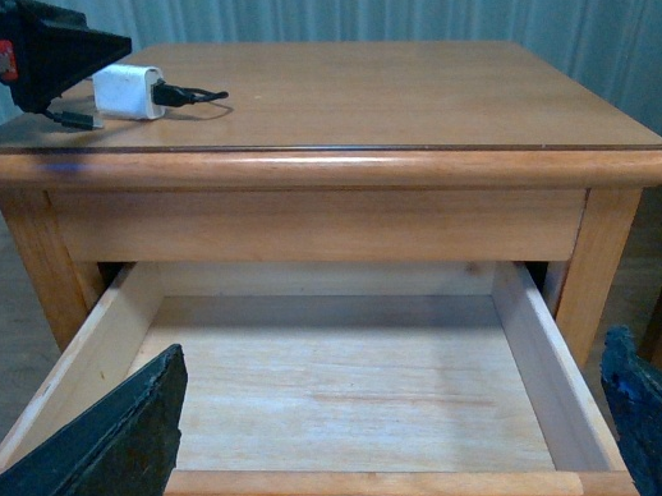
Between the drawer at (355,485) and the charger at (128,91), the more distant from the lens is the charger.
The camera sees point (653,179) at a depth of 333 millimeters.
Point (436,451) sits 354 millimeters from the camera.
The camera's distance to point (542,373) comes out to 363 millimeters.
From the charger at (128,91) to the drawer at (355,485) it is 315 millimeters.
Point (191,362) lies at a distance from point (653,179) of about 378 millimeters.
